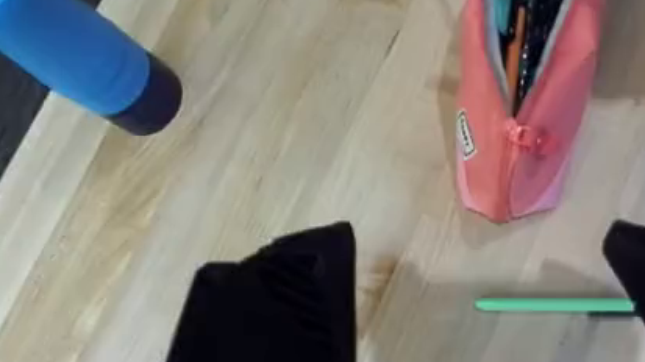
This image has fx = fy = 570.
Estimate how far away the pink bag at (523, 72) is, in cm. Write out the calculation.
Physical size: about 9.5 cm
Endpoints: (461, 67), (592, 78)
Apparent size = sqrt((592 - 461)^2 + (78 - 67)^2) = 131 px
Depth = focal length * physical size / apparent size = 570 * 9.5 / 131 = 41.3 cm
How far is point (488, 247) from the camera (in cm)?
46.0
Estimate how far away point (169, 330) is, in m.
0.505
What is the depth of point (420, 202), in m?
0.480
